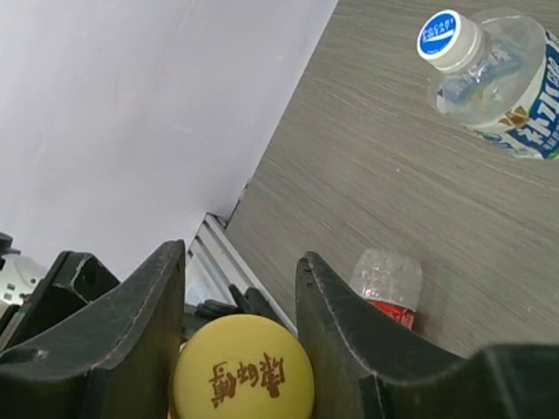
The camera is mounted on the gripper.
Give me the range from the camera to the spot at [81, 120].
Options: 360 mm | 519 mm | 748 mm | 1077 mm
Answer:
748 mm
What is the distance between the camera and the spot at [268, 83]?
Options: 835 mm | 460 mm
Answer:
835 mm
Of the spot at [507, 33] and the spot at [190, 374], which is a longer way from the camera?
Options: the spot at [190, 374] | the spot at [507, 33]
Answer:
the spot at [507, 33]
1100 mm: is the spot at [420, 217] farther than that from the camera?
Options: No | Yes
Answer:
No
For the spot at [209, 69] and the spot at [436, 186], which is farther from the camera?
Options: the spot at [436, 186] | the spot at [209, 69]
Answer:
the spot at [209, 69]
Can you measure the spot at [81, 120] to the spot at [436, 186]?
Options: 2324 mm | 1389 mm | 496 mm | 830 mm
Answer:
496 mm
